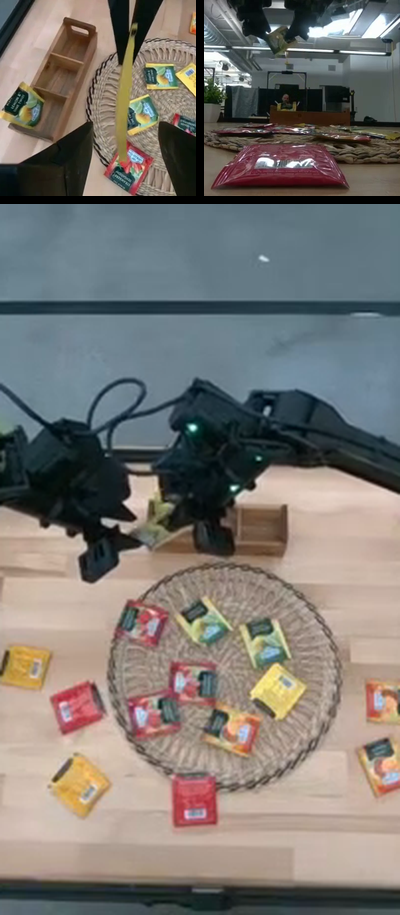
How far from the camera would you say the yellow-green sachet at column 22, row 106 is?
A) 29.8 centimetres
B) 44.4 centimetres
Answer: A) 29.8 centimetres
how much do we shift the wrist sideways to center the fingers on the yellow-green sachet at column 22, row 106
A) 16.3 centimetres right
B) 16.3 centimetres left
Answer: B) 16.3 centimetres left
